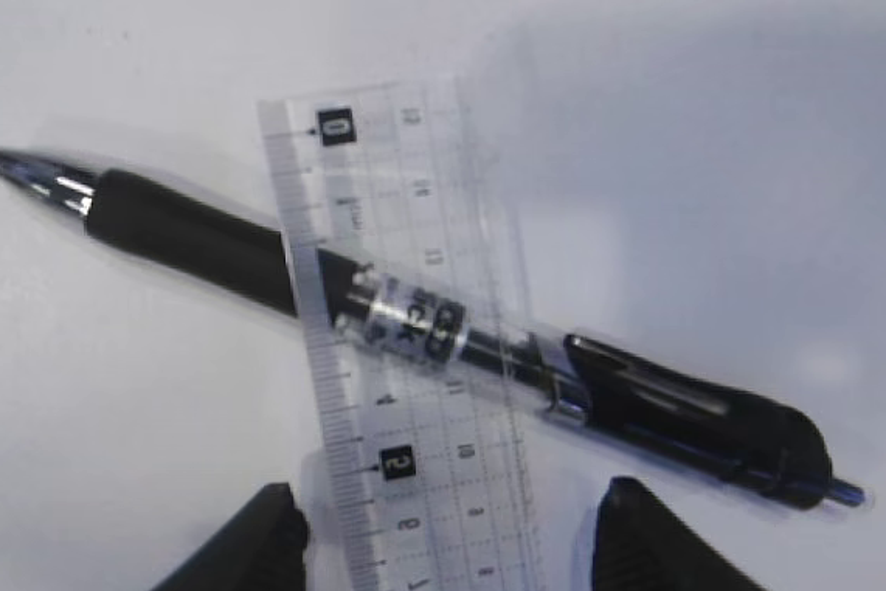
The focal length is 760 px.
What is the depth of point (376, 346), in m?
0.12
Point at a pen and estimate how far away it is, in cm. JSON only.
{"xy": [745, 438], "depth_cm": 12.7}
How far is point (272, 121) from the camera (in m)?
0.12
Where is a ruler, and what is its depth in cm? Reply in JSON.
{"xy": [379, 186], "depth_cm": 11.6}
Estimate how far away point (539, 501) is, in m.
0.14
